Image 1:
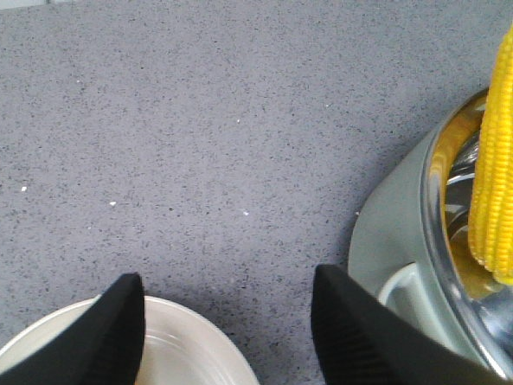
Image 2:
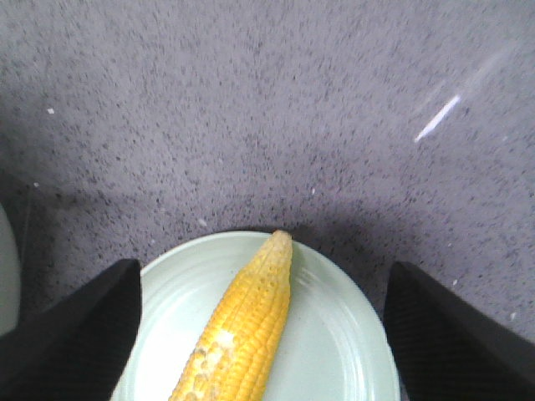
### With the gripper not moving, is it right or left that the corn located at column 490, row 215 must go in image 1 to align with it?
Left

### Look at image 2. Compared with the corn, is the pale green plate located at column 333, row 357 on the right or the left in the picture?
Right

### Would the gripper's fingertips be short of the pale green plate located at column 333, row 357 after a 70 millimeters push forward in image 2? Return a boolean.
True

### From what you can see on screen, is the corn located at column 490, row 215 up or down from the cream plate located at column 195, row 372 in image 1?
Up

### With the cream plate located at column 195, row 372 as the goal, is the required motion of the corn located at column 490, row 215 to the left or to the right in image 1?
Left

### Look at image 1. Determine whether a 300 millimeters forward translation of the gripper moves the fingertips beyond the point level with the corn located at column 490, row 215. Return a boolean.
True

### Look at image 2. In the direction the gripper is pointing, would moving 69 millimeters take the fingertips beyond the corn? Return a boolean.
False

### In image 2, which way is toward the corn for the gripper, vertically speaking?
Down

